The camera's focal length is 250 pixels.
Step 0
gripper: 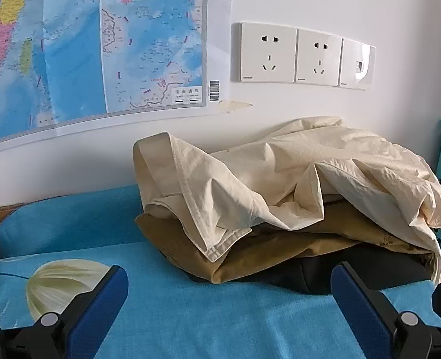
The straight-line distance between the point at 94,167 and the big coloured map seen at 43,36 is 22.2 centimetres.
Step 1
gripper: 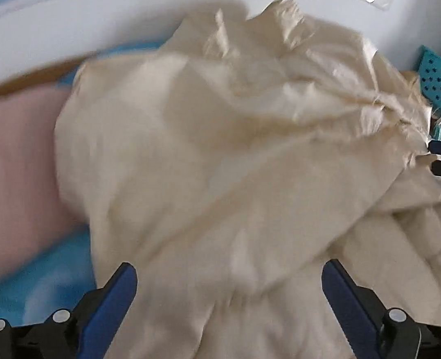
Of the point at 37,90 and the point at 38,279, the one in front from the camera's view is the point at 38,279.
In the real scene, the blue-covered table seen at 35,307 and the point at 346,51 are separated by 45.3 centimetres, point to point.
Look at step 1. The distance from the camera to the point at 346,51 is 29.4 centimetres.
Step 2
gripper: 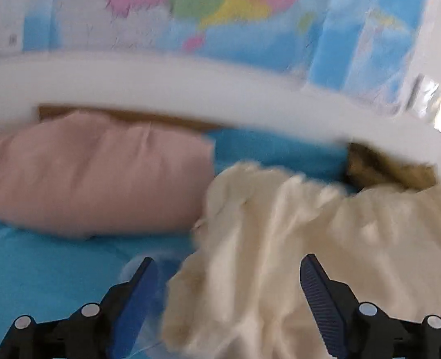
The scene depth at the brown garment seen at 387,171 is 39.0 centimetres.
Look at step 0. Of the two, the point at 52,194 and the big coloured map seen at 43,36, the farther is the point at 52,194.
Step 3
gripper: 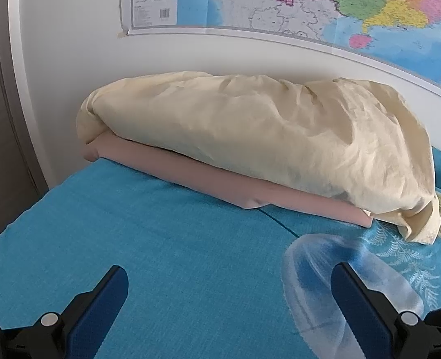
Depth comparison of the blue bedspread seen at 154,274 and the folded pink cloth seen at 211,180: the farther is the folded pink cloth.
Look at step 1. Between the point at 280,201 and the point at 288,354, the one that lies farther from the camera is the point at 280,201.
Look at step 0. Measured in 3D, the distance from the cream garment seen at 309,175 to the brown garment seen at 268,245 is 8.8 centimetres.
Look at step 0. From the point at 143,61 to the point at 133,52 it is 1.9 centimetres.
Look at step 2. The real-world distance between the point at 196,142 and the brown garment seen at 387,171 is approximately 34.5 centimetres.
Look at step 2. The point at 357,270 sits 20.5 centimetres from the camera.
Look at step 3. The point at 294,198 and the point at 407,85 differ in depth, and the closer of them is the point at 294,198.
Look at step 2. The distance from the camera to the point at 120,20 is 32.5 centimetres.
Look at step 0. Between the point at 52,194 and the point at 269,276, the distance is 37.2 centimetres.
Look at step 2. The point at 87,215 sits 22.2 centimetres from the camera.
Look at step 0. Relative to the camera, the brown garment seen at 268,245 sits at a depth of 26.6 centimetres.
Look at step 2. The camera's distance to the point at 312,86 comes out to 40.6 centimetres.
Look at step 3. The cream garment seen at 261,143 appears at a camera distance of 21.9 centimetres.
